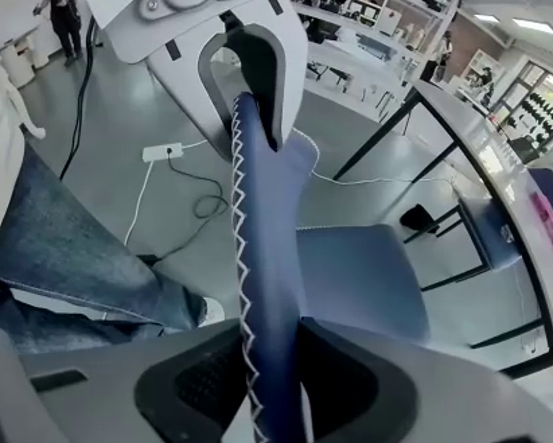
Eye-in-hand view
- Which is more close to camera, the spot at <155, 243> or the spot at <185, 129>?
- The spot at <155, 243>
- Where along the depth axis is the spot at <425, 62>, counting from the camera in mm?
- 1230 millimeters
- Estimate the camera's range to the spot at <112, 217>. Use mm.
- 946 millimeters
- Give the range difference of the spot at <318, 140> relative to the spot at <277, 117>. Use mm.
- 1355 millimeters
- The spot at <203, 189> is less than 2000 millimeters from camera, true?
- Yes
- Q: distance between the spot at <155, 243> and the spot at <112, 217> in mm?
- 317 millimeters
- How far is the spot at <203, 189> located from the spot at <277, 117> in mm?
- 1053 millimeters
